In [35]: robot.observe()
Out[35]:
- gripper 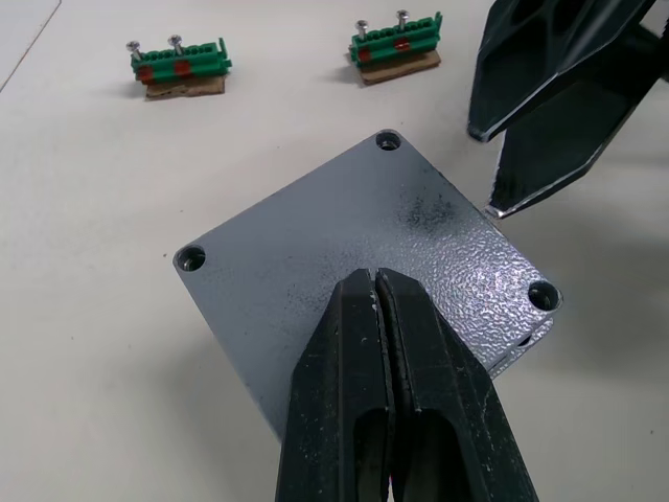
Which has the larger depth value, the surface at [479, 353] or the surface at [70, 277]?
The surface at [70, 277].

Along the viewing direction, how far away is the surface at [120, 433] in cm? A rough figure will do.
14 cm.

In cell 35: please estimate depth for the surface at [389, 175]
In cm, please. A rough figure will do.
12 cm.

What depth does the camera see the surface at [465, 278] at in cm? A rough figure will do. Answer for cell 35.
11 cm.

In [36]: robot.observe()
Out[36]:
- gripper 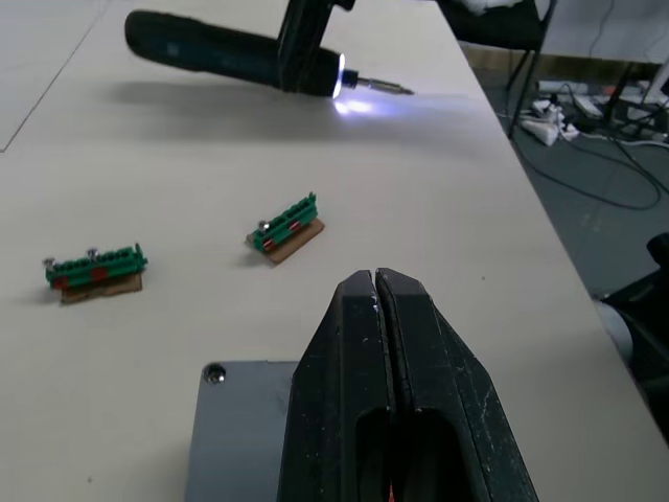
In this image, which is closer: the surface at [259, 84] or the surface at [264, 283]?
The surface at [264, 283].

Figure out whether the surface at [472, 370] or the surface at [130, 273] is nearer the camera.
The surface at [472, 370].

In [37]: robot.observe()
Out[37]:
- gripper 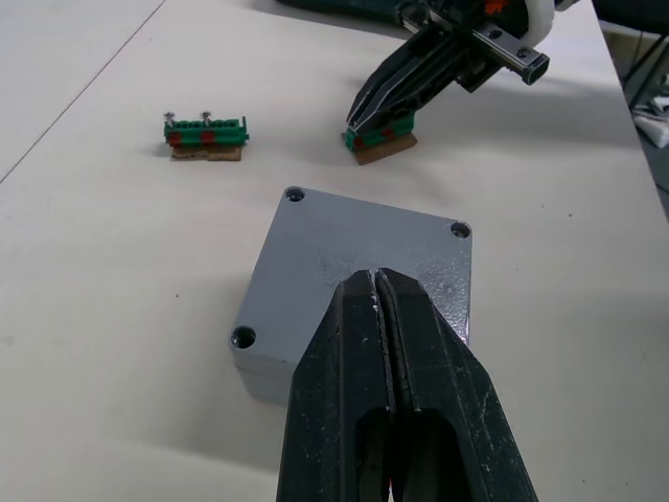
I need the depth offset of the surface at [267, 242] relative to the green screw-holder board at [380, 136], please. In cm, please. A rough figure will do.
-11 cm.

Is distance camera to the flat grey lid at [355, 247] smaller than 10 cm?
Nope.

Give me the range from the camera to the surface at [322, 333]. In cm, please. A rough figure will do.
7 cm.

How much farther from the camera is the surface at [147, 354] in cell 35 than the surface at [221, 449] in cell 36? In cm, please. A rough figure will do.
2 cm.

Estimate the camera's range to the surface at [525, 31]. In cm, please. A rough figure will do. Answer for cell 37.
23 cm.

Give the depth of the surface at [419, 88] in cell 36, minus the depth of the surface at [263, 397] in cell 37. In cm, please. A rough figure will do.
24 cm.

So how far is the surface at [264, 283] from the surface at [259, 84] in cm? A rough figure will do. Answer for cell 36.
21 cm.

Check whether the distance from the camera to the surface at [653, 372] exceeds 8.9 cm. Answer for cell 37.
Yep.

